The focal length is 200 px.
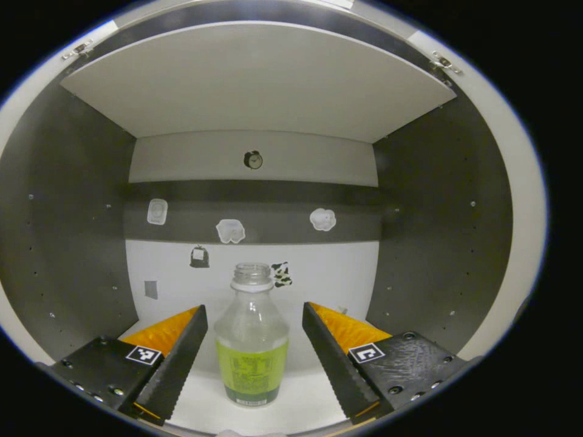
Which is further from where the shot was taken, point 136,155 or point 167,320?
point 136,155

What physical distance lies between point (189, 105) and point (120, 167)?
0.169m

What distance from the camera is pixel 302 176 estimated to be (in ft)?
1.054

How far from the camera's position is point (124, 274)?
0.234 metres

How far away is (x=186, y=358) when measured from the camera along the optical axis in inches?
2.90

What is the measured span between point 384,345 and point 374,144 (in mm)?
397

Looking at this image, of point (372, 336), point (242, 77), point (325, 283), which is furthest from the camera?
point (325, 283)

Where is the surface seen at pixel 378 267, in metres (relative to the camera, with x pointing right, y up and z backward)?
(0.175, -0.108, -0.347)

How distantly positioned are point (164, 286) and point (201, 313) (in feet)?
0.669

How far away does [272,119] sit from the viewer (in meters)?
0.283

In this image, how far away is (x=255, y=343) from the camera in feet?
0.348

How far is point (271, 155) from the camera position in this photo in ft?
1.019

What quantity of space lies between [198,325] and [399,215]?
1.082ft

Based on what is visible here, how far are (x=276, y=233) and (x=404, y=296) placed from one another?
25.1 cm

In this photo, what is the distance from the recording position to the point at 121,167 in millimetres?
225

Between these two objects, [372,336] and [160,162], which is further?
[160,162]

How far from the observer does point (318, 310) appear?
0.448 feet

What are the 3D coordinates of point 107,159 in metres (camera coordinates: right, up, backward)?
(-0.276, 0.109, -0.184)

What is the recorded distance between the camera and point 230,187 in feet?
0.960

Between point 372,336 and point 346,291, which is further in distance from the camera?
point 346,291

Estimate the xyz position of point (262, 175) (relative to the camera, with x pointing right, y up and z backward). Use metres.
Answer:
(-0.046, 0.080, -0.305)

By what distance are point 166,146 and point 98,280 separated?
0.282 metres

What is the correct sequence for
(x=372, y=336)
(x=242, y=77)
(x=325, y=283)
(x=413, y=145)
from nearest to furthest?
1. (x=372, y=336)
2. (x=242, y=77)
3. (x=413, y=145)
4. (x=325, y=283)
